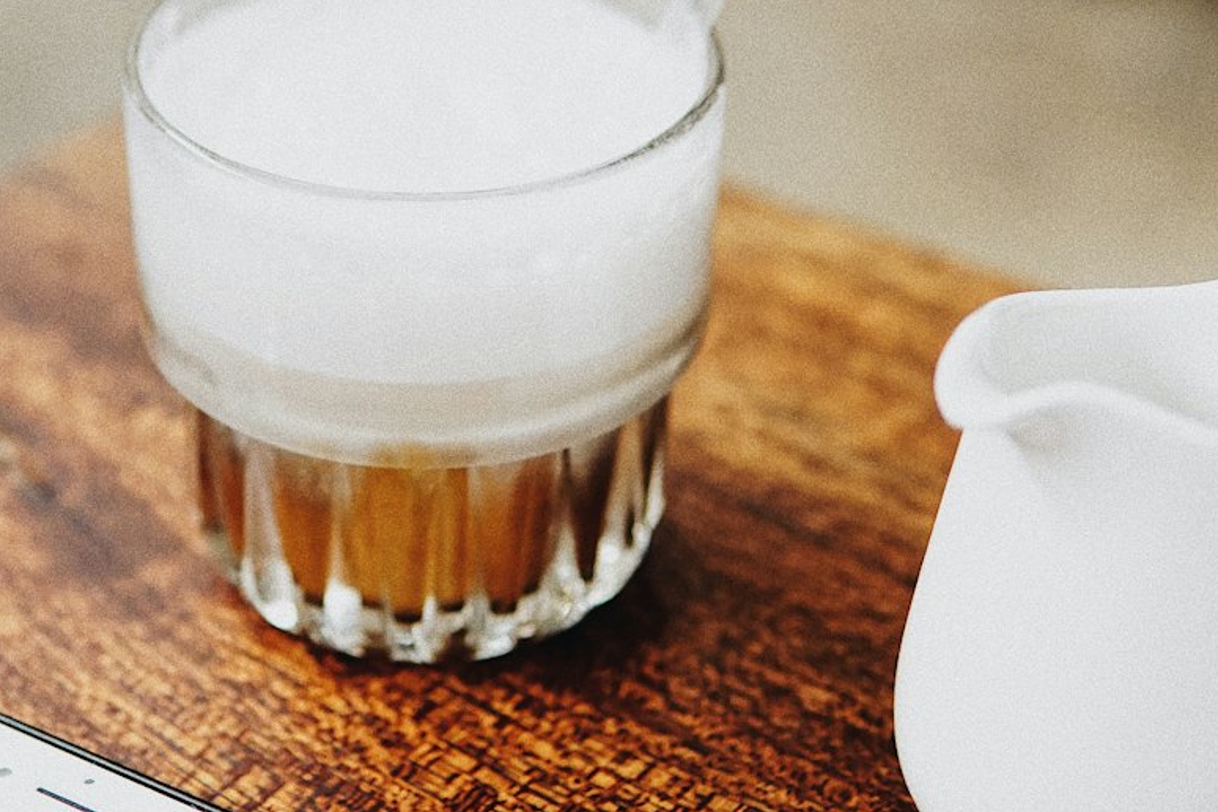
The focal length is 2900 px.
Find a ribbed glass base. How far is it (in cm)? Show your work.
Pixel: (430, 542)
Opposite edges: (213, 545), (652, 532)
Size in pixels = √((652 − 213)² + (545 − 532)²) = 439 px
Real size ≈ 6.3 cm
Depth = focal length × real size ÷ size in pixels = 2900 × 6.3 ÷ 439 = 41.6 cm
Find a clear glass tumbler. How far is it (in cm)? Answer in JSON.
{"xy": [420, 306], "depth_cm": 38.2}
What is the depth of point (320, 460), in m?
0.41
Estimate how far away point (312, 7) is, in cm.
43.0
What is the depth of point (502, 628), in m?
0.42
